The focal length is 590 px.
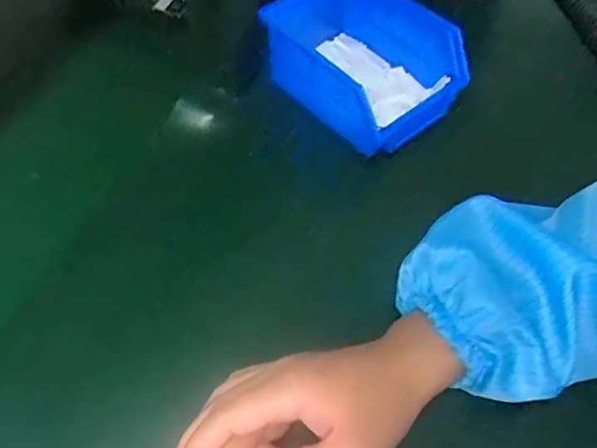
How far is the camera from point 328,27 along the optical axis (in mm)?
532

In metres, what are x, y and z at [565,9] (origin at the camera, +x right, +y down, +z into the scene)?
(0.263, -0.212, 0.603)

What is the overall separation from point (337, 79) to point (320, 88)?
0.071 feet

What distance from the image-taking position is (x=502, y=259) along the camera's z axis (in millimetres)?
358

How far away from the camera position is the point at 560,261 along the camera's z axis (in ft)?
1.122

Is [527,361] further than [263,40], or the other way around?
[263,40]

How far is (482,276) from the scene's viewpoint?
0.350 m

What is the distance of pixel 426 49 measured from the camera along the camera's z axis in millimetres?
478

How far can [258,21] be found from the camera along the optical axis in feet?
1.542

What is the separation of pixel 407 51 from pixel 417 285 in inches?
8.57

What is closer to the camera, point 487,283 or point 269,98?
point 487,283

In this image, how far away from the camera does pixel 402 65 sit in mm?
506

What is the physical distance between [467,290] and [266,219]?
0.288 meters

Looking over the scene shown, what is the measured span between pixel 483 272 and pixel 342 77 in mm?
175

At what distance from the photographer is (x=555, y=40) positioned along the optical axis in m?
0.671

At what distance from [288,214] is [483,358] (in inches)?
11.78

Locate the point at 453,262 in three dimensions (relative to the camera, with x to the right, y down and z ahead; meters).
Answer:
(0.090, 0.022, 0.351)

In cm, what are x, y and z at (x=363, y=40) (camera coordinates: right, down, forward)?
(5.6, -16.1, 52.4)

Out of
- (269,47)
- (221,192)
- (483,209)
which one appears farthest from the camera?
(221,192)

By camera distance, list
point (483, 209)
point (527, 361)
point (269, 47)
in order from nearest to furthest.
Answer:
point (527, 361), point (483, 209), point (269, 47)

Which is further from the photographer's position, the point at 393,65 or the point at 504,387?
the point at 393,65

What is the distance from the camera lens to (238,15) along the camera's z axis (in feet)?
1.589
